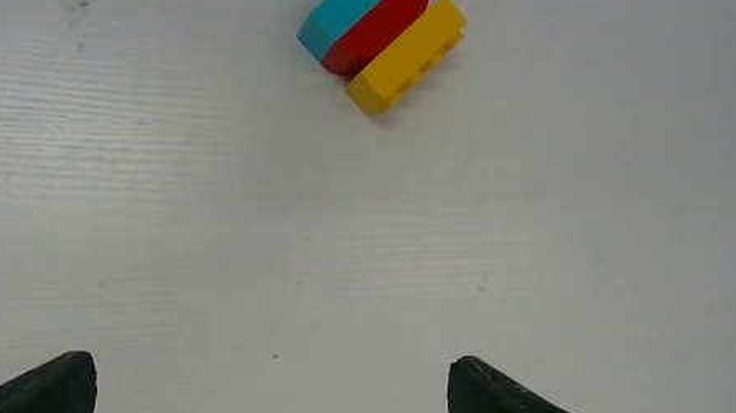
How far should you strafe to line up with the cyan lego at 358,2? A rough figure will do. About 4 cm right.
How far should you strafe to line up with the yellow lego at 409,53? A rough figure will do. About 6 cm right.
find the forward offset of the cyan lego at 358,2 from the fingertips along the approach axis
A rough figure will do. Approximately 23 cm.
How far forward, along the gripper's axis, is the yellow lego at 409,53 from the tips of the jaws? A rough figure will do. 22 cm from the fingertips.
